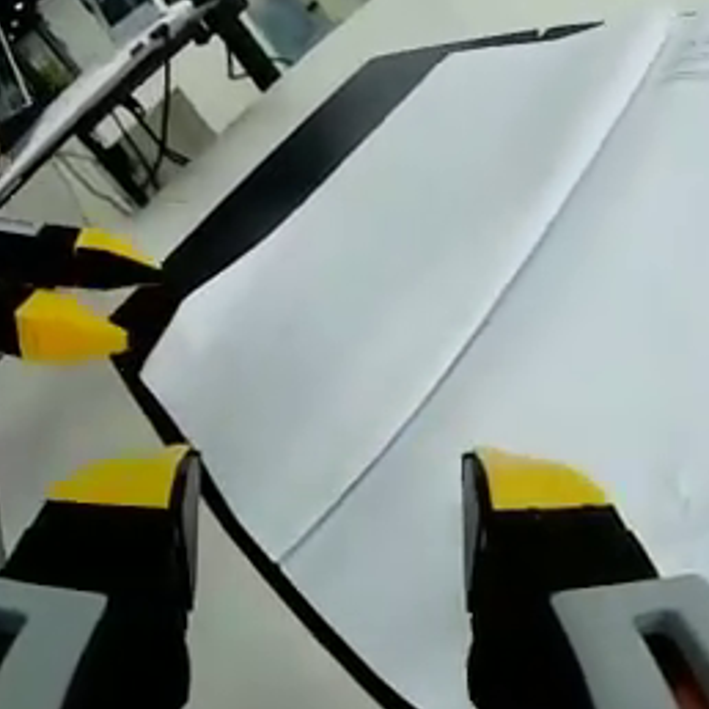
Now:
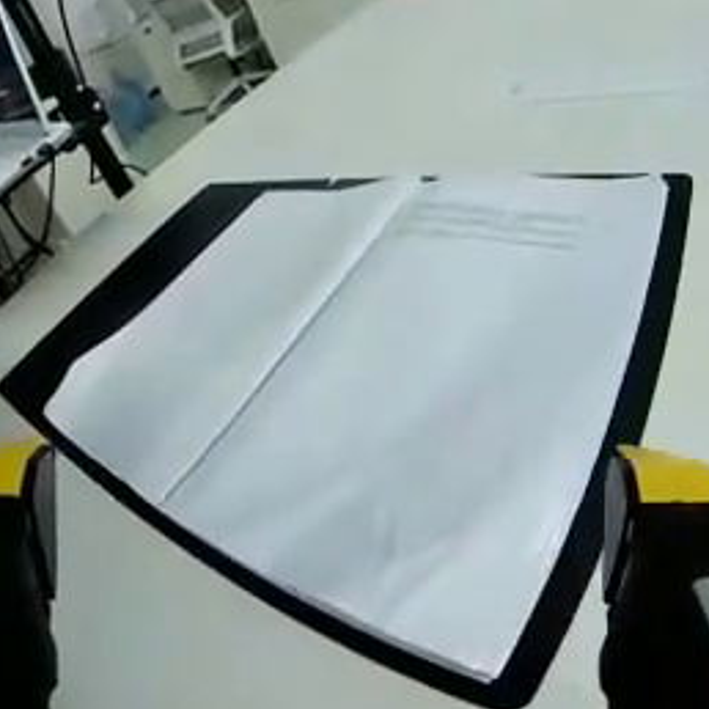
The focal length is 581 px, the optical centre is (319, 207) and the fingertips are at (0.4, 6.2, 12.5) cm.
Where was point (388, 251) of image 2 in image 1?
[660, 102]
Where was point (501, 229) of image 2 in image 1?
out of view
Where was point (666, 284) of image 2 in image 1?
out of view
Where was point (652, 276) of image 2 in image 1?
out of view
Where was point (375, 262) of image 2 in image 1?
[643, 119]
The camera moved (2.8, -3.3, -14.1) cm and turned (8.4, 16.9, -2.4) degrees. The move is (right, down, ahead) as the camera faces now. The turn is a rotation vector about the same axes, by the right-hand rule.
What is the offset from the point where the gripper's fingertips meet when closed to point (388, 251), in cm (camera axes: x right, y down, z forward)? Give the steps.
Match in image 1: (660, 102)
Lens distortion: too large to triangulate
Depth by eye ~ 37.9 cm
Right of the camera = (x - centre x) * depth / focal length = (388 - 319) * 37.9 / 581 = 4.5 cm
Down from the camera = (y - centre y) * depth / focal length = (251 - 207) * 37.9 / 581 = 2.9 cm
Offset = (right, down, depth) - fingertips = (4.5, 2.9, 37.9) - (0.4, 6.2, 12.5) = (4.1, -3.3, 25.4) cm
If I closed now, would that point be between the fingertips? no
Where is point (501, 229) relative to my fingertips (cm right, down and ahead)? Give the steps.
Match in image 1: out of view, so can't triangulate
Depth by eye ~ 34.8 cm
Right of the camera ~ 11.3 cm
Down from the camera ~ 1.4 cm
Offset = (right, down, depth) - fingertips = (11.3, 1.4, 34.8) - (0.4, 6.2, 12.5) = (10.9, -4.8, 22.3) cm
If I closed now, would that point be between the fingertips? no
